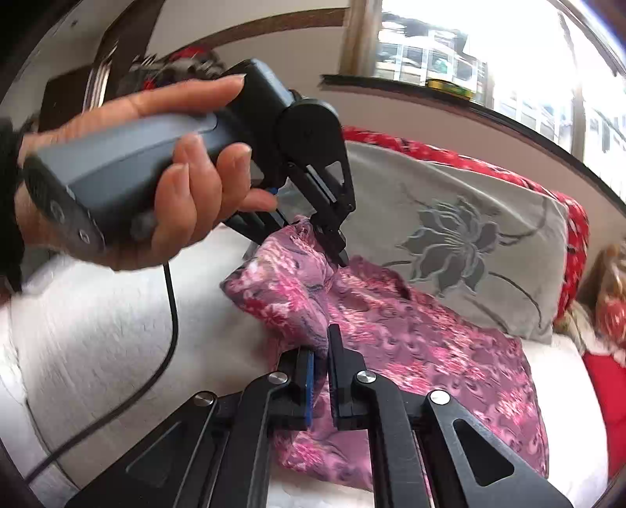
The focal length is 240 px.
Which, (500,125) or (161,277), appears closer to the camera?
(161,277)

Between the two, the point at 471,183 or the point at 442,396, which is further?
the point at 471,183

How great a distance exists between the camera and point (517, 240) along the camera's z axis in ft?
0.979

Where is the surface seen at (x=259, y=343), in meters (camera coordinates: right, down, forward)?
(-0.065, 0.090, 0.259)

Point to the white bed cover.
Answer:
(98, 332)

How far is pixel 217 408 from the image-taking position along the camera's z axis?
0.198 ft

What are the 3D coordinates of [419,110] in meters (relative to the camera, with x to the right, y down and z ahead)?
(0.309, -0.464, 0.566)

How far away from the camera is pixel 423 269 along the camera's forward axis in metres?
0.353

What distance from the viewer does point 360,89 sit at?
1.987 feet

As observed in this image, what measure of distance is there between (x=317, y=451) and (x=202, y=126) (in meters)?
0.220

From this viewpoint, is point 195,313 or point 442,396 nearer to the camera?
point 442,396

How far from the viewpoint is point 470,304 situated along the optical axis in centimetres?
33.0

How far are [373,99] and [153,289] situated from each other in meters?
0.760

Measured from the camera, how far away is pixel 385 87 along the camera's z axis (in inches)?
22.52

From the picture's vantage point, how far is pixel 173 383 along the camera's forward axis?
19.2cm

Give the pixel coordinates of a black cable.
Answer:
(174, 329)

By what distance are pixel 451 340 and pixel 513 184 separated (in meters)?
0.307

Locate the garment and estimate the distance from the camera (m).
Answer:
(423, 344), 0.264 m

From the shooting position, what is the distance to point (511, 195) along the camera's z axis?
30.8 cm

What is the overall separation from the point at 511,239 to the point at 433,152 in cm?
23.0
